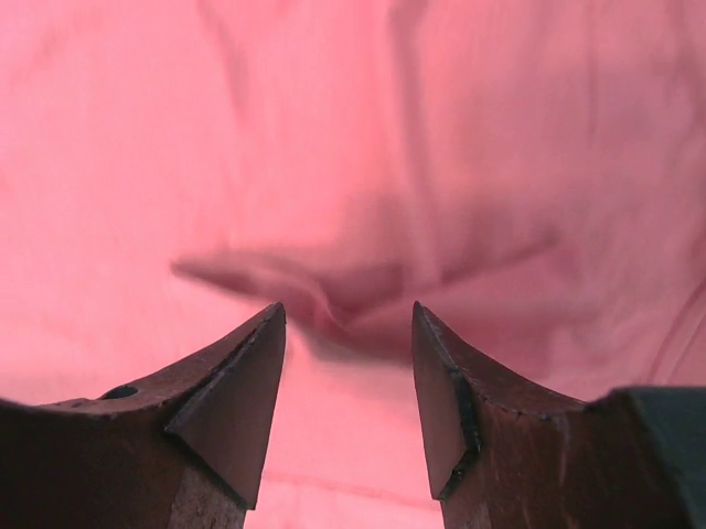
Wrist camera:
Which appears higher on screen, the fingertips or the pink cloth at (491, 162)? the pink cloth at (491, 162)
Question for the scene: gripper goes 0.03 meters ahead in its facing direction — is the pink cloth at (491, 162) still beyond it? yes
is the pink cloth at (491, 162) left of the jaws no
